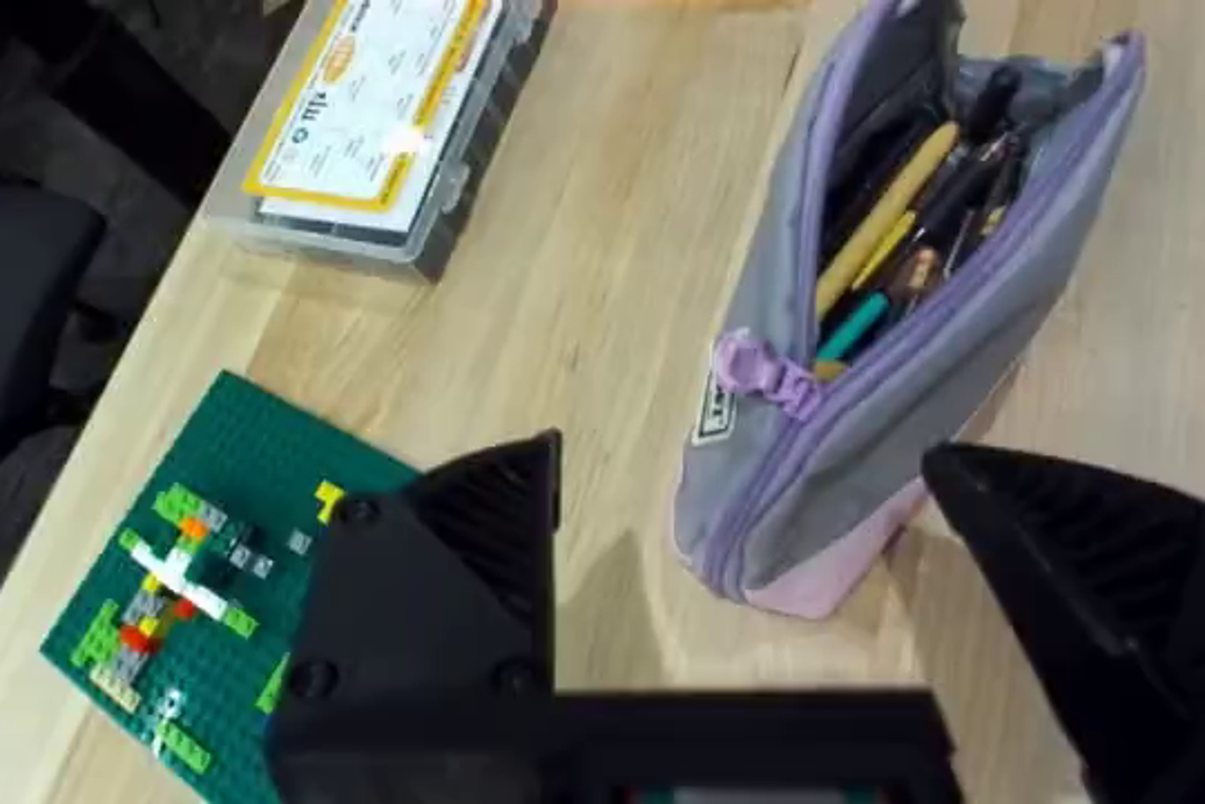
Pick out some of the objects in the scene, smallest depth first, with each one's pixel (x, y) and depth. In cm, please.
gray pencil case: [793, 483], 24.7 cm
pen: [873, 307], 28.9 cm
pen: [920, 275], 29.5 cm
pen: [1005, 186], 29.6 cm
pen: [844, 266], 30.6 cm
lego brick: [195, 755], 34.4 cm
lego brick: [119, 691], 36.7 cm
lego brick: [97, 642], 38.2 cm
green lego baseplate: [244, 487], 39.1 cm
clear plastic box: [369, 141], 40.8 cm

